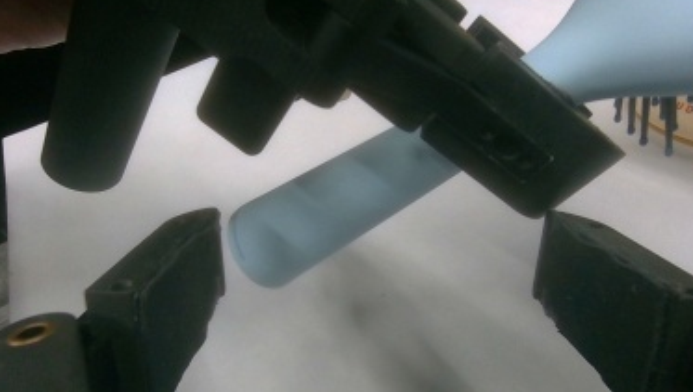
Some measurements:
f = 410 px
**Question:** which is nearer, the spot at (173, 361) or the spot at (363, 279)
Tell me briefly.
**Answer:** The spot at (173, 361), it seems.

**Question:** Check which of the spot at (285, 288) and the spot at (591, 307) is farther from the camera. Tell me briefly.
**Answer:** The spot at (285, 288).

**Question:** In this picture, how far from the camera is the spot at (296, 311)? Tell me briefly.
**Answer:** Depth: 166 mm.

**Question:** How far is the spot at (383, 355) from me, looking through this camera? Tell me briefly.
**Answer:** 146 mm, roughly.

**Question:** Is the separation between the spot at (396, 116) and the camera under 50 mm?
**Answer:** No.

